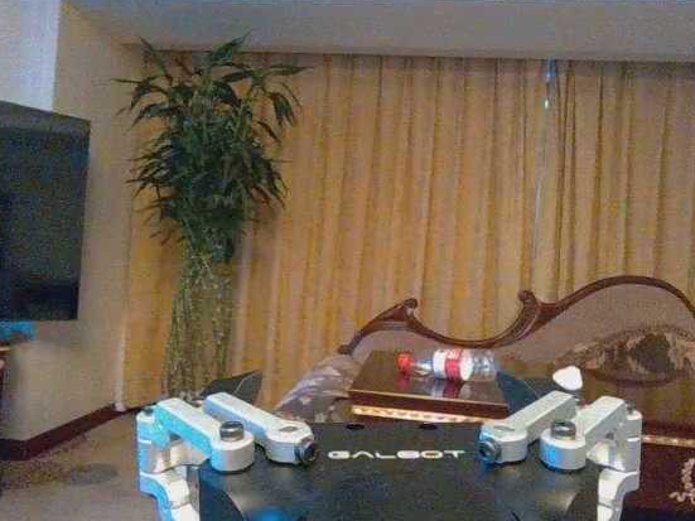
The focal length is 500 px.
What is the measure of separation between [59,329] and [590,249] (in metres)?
2.99

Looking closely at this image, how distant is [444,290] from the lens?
9.702 feet

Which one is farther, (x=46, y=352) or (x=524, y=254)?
(x=524, y=254)

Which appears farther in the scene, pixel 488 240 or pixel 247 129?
pixel 488 240

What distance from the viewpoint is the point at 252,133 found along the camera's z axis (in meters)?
2.58

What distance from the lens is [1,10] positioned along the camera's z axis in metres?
2.52

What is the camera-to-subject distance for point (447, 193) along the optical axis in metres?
2.97

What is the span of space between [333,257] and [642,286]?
165.8 cm

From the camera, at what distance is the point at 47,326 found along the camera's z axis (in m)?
2.53

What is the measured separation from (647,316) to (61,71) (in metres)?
3.10

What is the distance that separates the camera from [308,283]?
3057 mm

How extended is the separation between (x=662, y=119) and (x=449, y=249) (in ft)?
4.76

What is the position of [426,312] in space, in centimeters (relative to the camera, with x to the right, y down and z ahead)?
(47.3, 30.8, 294.2)

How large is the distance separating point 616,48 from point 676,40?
27.6 centimetres

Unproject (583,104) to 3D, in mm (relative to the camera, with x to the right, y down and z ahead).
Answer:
(1401, -929, 2911)

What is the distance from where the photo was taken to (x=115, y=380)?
10.266 ft

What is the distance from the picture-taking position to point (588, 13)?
228.1 cm

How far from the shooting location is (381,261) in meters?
3.00

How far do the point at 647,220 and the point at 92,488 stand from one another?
3.19m

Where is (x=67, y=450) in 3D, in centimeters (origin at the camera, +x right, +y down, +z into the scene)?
(-144.5, 98.4, 255.2)

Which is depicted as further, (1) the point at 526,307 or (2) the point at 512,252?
(2) the point at 512,252
